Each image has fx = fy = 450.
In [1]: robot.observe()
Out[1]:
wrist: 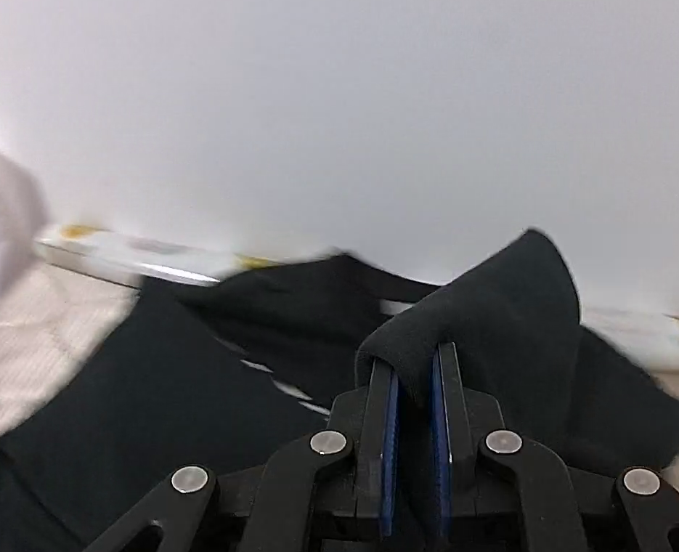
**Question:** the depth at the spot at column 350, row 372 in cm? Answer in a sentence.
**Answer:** The distance from the camera to the spot at column 350, row 372 comes out to 37.4 cm.

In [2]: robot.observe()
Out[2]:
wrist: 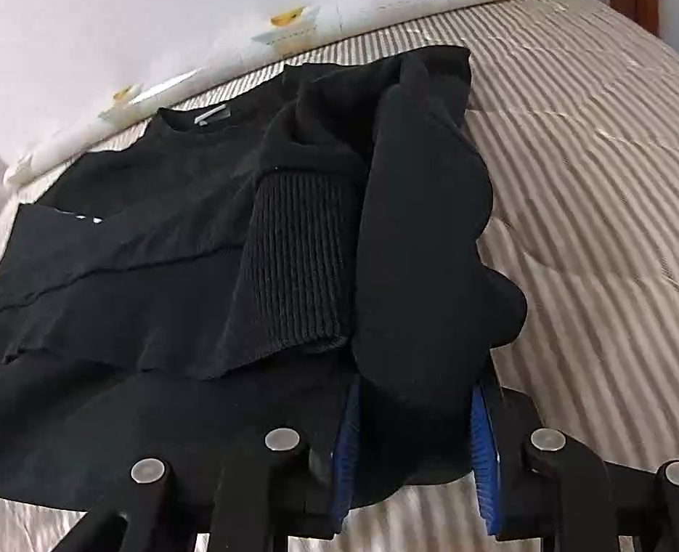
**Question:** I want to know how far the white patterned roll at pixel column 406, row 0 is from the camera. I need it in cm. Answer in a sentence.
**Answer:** Along the camera's viewing axis, the white patterned roll at pixel column 406, row 0 is 40.4 cm out.

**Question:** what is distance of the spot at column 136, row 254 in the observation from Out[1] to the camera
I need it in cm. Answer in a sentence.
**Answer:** The distance from the camera to the spot at column 136, row 254 in the observation from Out[1] is 44.4 cm.

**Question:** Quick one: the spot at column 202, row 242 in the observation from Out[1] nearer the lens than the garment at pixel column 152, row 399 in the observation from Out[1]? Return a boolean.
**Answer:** false

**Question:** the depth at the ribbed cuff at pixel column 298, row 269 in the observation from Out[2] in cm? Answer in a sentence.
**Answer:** The photo places the ribbed cuff at pixel column 298, row 269 in the observation from Out[2] at a depth of 11.4 cm.

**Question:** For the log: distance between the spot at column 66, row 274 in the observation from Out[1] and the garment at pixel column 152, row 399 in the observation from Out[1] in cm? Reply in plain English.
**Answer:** Straight-line distance, the spot at column 66, row 274 in the observation from Out[1] to the garment at pixel column 152, row 399 in the observation from Out[1]: 23.8 cm.

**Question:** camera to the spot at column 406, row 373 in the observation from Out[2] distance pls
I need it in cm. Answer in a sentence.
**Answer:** From where the picture was taken, the spot at column 406, row 373 in the observation from Out[2] is about 10.3 cm away.

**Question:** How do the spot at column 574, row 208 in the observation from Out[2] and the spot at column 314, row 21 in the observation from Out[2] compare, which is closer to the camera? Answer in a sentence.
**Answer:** When the spot at column 574, row 208 in the observation from Out[2] and the spot at column 314, row 21 in the observation from Out[2] are compared by distance to the camera, the closer is the spot at column 574, row 208 in the observation from Out[2].

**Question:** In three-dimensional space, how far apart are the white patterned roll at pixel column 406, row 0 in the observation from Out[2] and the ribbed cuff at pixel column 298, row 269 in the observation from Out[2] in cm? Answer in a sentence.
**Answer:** The 3D distance between the white patterned roll at pixel column 406, row 0 in the observation from Out[2] and the ribbed cuff at pixel column 298, row 269 in the observation from Out[2] comes to 41.6 cm.

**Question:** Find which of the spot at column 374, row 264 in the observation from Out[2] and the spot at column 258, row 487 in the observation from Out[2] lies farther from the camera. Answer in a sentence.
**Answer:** Of the spot at column 374, row 264 in the observation from Out[2] and the spot at column 258, row 487 in the observation from Out[2], the more distant from the viewpoint is the spot at column 374, row 264 in the observation from Out[2].

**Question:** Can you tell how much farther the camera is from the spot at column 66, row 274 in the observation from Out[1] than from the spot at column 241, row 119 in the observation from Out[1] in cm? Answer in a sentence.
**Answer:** Along the viewing axis, the spot at column 66, row 274 in the observation from Out[1] lies beyond the spot at column 241, row 119 in the observation from Out[1] by 8.0 cm.

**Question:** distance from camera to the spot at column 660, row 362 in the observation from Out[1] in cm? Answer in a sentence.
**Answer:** In camera coordinates, the spot at column 660, row 362 in the observation from Out[1] has a depth of 38.3 cm.

